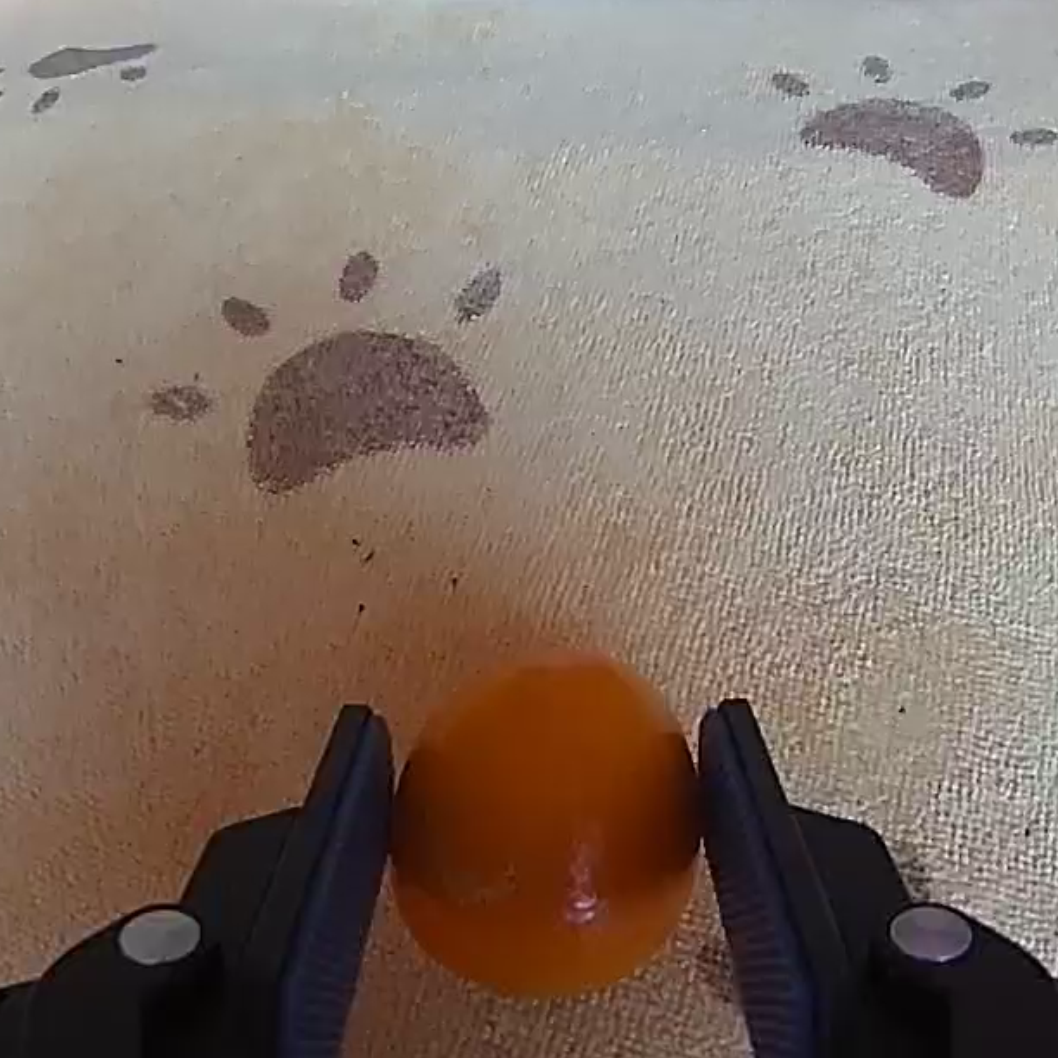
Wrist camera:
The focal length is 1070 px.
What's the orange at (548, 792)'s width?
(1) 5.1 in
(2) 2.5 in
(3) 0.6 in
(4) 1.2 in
4

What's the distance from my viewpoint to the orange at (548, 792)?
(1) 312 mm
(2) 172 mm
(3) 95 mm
3

